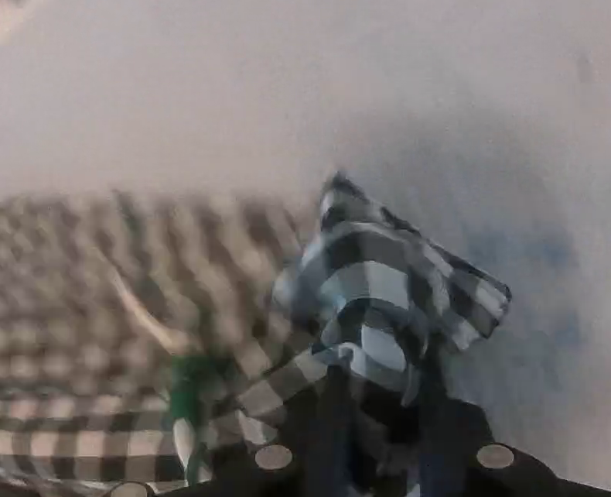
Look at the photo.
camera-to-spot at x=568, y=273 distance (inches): 6.1
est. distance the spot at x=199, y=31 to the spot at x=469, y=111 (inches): 6.8
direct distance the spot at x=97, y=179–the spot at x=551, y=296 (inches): 9.4
